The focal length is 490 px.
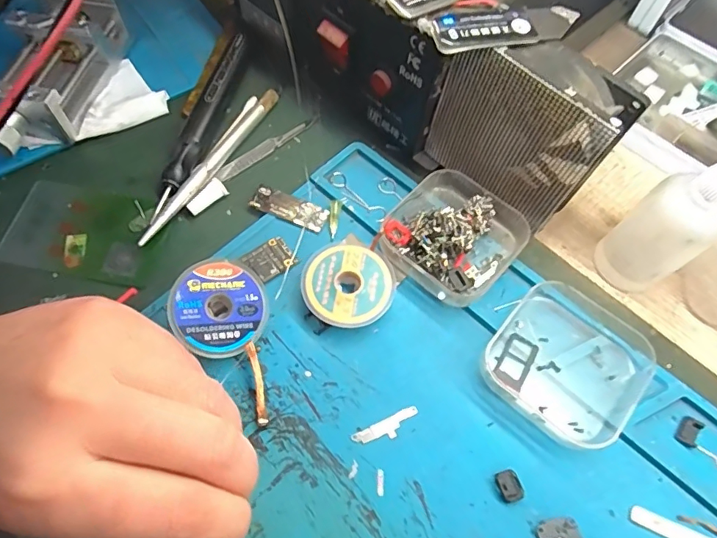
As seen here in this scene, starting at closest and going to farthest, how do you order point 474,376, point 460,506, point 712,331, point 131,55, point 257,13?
point 460,506 → point 474,376 → point 712,331 → point 257,13 → point 131,55

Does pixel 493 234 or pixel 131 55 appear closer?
pixel 493 234

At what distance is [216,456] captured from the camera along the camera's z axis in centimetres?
15.3

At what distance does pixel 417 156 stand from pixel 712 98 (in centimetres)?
20.6

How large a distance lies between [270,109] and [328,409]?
0.188 meters

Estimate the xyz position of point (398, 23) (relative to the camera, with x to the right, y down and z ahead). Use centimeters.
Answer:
(1.8, -11.3, 22.5)

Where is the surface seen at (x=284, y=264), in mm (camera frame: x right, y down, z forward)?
(-39, -2, 252)

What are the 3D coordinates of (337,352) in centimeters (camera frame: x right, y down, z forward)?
(-1.0, 4.1, 23.6)

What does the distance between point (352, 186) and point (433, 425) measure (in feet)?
0.452

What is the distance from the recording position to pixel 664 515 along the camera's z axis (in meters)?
0.210

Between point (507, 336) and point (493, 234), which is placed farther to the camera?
point (493, 234)

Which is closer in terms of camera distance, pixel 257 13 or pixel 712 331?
pixel 712 331

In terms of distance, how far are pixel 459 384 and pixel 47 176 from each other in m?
0.256

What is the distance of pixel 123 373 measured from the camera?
0.153 meters

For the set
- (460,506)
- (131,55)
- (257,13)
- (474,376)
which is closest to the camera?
(460,506)

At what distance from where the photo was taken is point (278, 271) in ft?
0.819

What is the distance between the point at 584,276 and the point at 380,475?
0.152m

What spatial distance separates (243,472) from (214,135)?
0.649ft

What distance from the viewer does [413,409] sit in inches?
8.83

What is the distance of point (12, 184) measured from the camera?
270 mm

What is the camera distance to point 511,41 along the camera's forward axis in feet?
0.687

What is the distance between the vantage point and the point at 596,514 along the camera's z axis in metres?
0.209

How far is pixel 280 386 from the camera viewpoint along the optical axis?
227 millimetres
